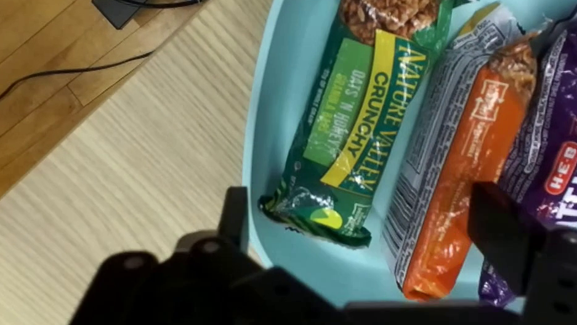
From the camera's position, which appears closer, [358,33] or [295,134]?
[358,33]

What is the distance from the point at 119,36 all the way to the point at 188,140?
79.7 cm

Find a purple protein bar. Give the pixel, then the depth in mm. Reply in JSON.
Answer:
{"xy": [567, 141], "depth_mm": 176}

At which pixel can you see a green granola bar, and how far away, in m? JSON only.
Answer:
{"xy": [363, 116], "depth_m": 0.183}

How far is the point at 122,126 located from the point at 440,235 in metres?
0.15

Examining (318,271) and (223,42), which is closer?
(223,42)

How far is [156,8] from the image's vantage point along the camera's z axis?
2.757 feet

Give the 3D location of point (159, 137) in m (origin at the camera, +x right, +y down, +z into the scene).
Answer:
(-0.064, -0.012, 0.220)

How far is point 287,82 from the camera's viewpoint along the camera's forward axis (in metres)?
0.20

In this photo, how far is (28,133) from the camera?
3.274 feet

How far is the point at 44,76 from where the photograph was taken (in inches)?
37.53

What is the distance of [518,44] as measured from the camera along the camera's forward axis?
159mm

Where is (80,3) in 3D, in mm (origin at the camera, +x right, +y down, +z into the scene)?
(-423, -323, 895)

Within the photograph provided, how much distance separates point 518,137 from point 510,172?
0.01m

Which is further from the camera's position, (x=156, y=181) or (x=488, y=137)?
(x=156, y=181)

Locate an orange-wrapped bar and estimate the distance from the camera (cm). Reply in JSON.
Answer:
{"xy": [463, 171], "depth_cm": 17.2}

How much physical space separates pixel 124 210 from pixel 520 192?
0.616 feet

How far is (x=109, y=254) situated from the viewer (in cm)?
24.1

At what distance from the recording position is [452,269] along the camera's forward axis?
0.613 ft

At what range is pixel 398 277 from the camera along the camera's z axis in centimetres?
19.3
